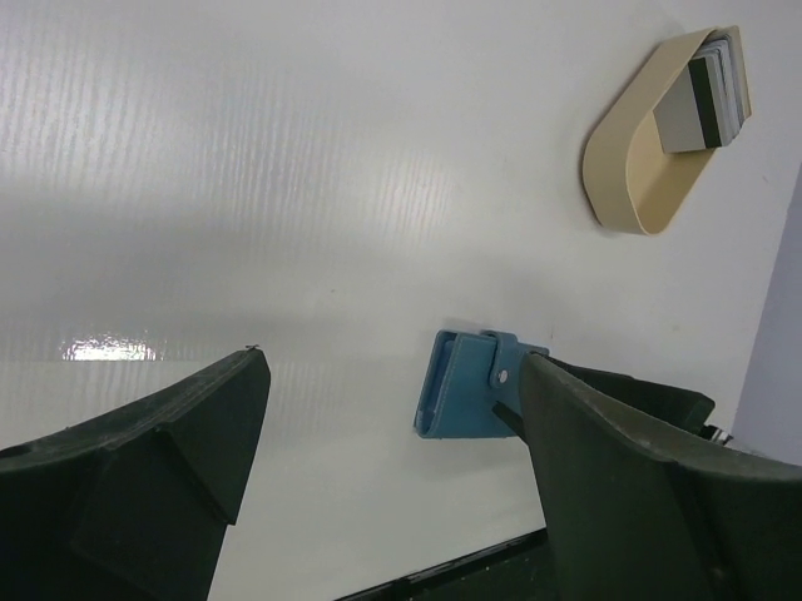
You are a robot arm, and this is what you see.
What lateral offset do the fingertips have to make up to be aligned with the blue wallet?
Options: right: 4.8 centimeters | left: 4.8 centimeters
right: 4.8 centimeters
